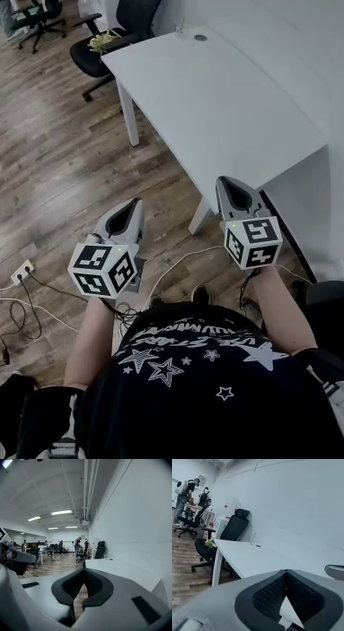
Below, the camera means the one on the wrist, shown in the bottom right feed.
Between the surface at (318, 466) and the surface at (301, 473), which is nearer the lens? Answer: surface at (318, 466)
please estimate depth for the table at (253, 556)
Report lengths in millimeters. Just the number. Answer: 802
Hey, which is nearer the camera, the surface at (214, 513) or the surface at (246, 538)? Answer: surface at (246, 538)
Which of the surface at (286, 557) and the surface at (217, 508) is at the front, depth-wise? Answer: surface at (286, 557)
